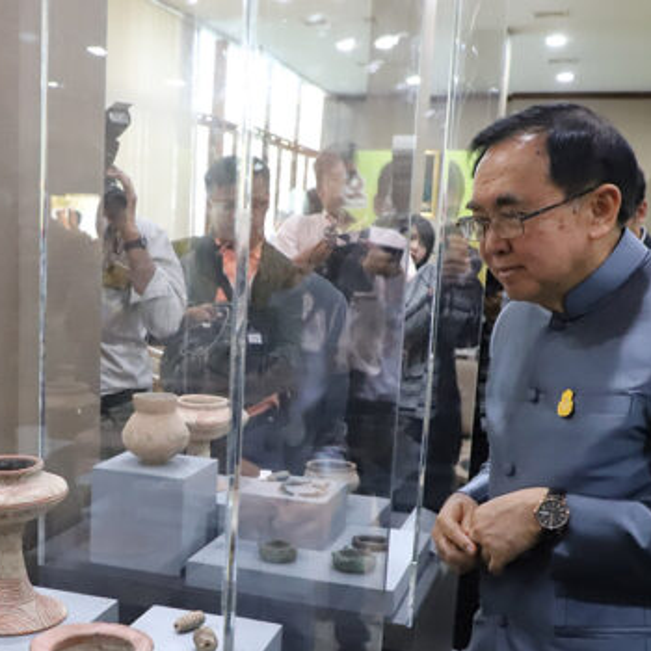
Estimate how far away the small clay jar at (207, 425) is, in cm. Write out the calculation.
Endpoints: (204, 394), (204, 456)
True size ≈ 10.8 cm
Size in the image = 456 - 394 = 62 px
Focal length ≈ 910 px
Distance from the camera = focal length × true size / size in the image = 910 × 10.8 / 62 = 158.5 cm
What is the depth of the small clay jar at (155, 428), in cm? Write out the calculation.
Endpoints: (155, 391), (155, 465)
True size ≈ 13.4 cm
Size in the image = 465 - 391 = 74 px
Distance from the camera = focal length × true size / size in the image = 910 × 13.4 / 74 = 164.8 cm
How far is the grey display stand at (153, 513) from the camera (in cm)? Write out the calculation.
Endpoints: (89, 513), (216, 513)
True size ≈ 23.2 cm
Size in the image = 216 - 89 = 127 px
Distance from the camera = focal length × true size / size in the image = 910 × 23.2 / 127 = 166.2 cm
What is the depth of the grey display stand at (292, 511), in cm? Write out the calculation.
Endpoints: (238, 506), (345, 517)
True size ≈ 20.6 cm
Size in the image = √((345 - 238)² + (517 - 506)²) = 108 px
Distance from the camera = focal length × true size / size in the image = 910 × 20.6 / 108 = 173.6 cm
